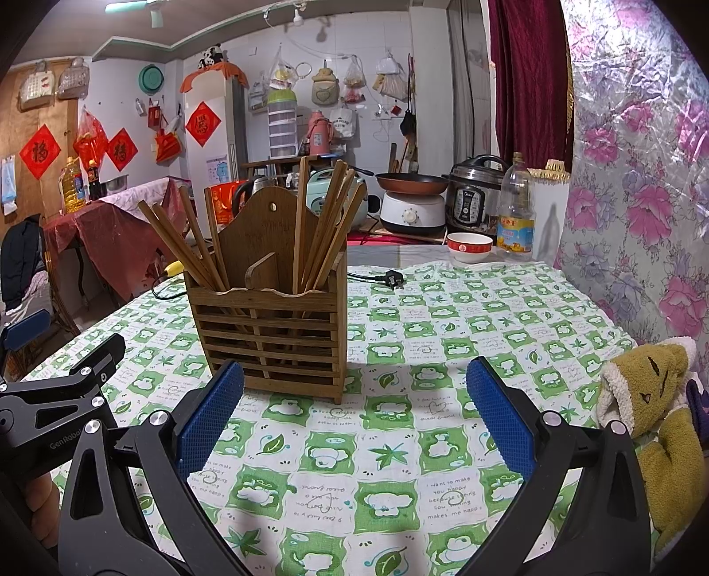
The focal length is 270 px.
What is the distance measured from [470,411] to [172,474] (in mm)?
246

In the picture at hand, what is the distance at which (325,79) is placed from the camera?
1.89 metres

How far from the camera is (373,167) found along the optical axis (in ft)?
7.50

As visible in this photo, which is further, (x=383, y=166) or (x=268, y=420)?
(x=383, y=166)

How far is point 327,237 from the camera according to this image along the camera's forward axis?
0.795 ft

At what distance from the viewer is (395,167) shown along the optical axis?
2216 millimetres

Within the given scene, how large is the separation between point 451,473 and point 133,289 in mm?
1897

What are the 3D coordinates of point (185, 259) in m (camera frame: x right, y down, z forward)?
(-0.151, -0.021, 0.208)

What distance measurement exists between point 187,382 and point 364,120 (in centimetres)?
240.3

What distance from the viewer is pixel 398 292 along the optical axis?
0.47 meters

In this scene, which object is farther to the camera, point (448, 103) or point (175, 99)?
point (175, 99)

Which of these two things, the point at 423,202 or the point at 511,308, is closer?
the point at 511,308

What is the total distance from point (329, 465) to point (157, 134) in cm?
327.9

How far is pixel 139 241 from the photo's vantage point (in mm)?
1307

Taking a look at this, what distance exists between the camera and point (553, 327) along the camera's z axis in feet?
1.09

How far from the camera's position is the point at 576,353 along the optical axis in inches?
10.51

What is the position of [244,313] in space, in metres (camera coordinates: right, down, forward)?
(-0.097, 0.026, 0.224)

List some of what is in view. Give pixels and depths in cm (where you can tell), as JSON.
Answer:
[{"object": "wooden chopstick holder", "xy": [270, 327], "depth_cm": 22.8}, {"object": "red-and-white bowl", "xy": [470, 247], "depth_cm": 60.3}, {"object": "green-checked tablecloth", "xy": [399, 442], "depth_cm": 19.7}, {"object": "plush toy", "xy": [652, 426]}, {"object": "oil bottle", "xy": [516, 212], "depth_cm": 60.1}, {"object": "chopsticks", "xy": [328, 226], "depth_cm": 24.1}]
